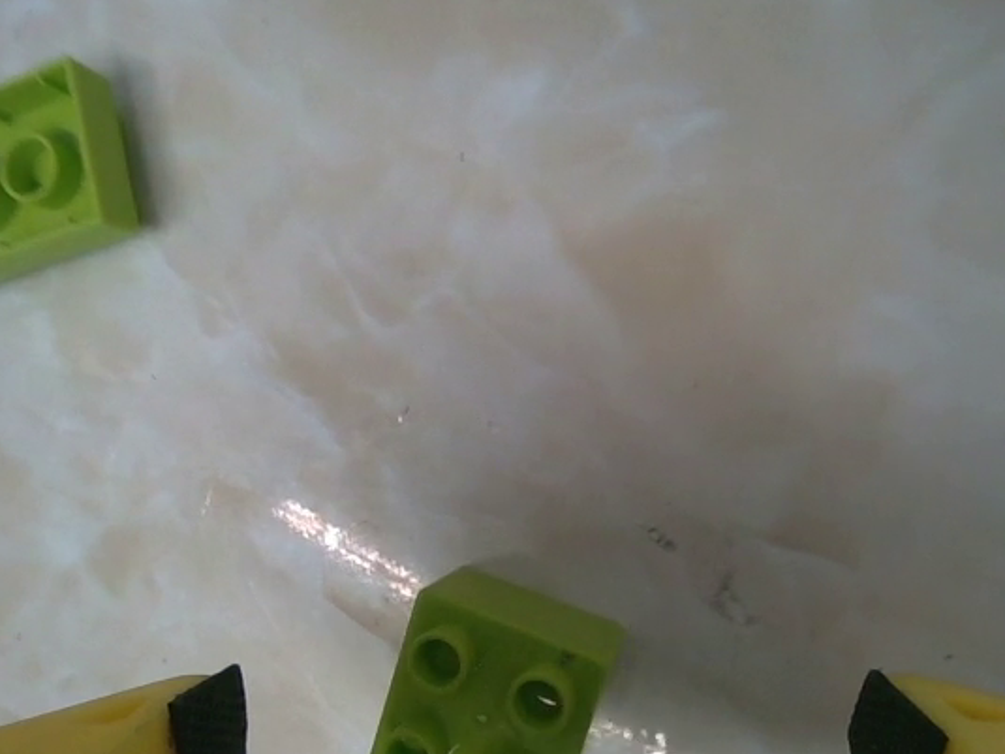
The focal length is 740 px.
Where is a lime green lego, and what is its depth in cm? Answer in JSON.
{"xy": [500, 670], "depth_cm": 11.1}
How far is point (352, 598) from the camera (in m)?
0.138
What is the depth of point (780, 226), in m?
0.119
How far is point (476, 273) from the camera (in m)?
0.131
